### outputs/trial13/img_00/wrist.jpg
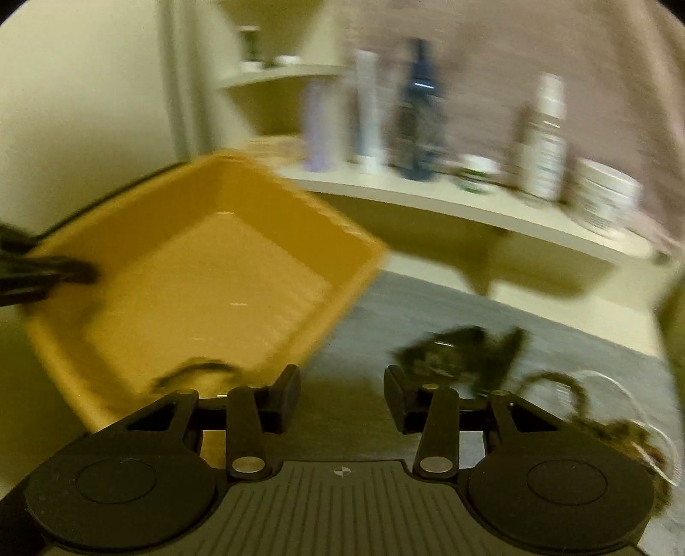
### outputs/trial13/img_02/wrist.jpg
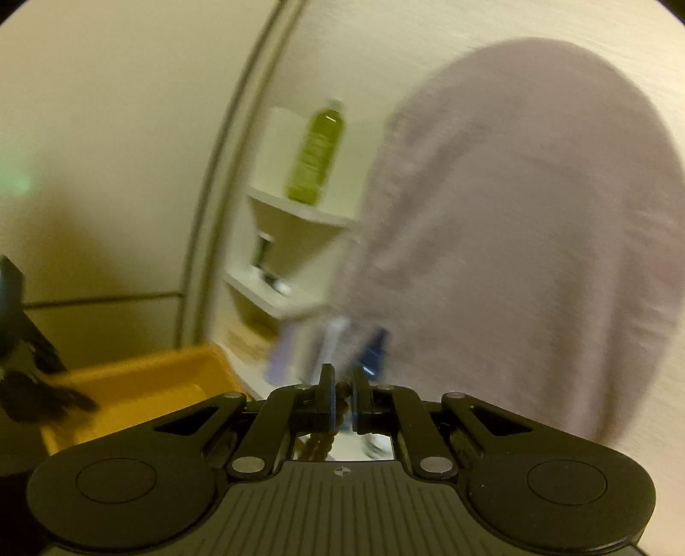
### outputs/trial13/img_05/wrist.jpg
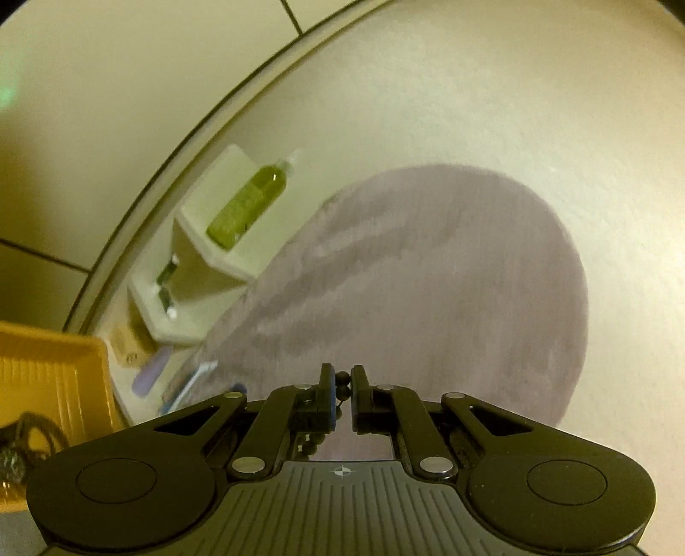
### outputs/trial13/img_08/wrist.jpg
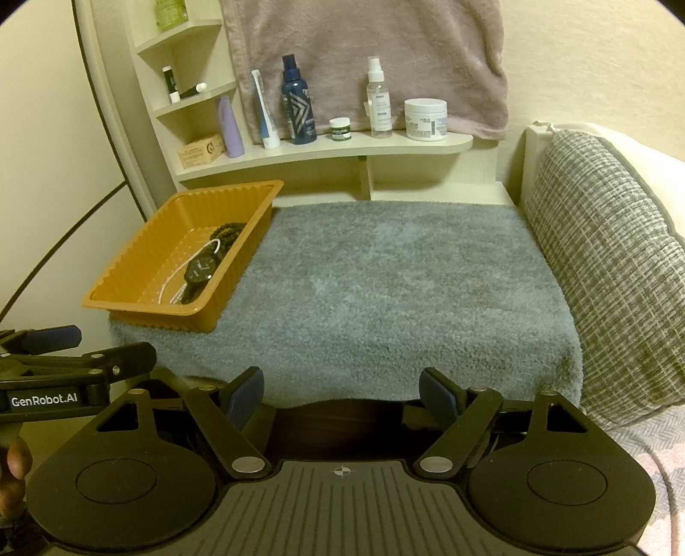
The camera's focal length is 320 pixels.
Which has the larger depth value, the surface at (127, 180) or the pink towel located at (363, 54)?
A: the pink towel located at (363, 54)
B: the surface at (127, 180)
B: the surface at (127, 180)

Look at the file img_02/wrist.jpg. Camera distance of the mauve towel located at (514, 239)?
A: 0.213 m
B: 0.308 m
B: 0.308 m

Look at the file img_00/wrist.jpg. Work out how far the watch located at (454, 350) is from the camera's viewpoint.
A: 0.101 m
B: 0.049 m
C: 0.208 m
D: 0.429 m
C: 0.208 m

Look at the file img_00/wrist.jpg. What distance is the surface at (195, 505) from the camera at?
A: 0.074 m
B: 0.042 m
B: 0.042 m

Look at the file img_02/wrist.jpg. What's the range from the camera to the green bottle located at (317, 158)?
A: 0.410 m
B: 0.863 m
A: 0.410 m

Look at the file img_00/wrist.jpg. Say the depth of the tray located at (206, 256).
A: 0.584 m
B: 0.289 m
B: 0.289 m

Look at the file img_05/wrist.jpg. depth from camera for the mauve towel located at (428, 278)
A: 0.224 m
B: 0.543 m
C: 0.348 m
C: 0.348 m

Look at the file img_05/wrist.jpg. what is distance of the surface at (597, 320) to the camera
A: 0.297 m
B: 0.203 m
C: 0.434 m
A: 0.297 m

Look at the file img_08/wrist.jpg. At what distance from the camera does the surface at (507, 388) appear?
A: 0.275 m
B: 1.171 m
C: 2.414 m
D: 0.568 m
A: 0.275 m

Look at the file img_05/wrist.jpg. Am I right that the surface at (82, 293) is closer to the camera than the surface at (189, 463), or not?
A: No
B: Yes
A: No

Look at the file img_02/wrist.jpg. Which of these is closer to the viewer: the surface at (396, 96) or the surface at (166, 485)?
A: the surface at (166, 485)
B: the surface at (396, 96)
A: the surface at (166, 485)

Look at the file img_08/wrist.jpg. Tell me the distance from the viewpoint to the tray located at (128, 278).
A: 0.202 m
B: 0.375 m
B: 0.375 m

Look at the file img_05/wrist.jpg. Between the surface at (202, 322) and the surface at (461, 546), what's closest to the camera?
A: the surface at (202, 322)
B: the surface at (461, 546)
B: the surface at (461, 546)

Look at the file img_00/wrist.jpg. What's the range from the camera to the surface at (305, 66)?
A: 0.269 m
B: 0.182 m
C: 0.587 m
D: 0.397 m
A: 0.269 m

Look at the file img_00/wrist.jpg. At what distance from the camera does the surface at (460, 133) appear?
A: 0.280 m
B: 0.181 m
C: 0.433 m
A: 0.280 m

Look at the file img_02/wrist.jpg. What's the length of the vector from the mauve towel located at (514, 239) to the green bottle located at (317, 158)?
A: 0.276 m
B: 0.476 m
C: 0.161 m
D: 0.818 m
A: 0.276 m

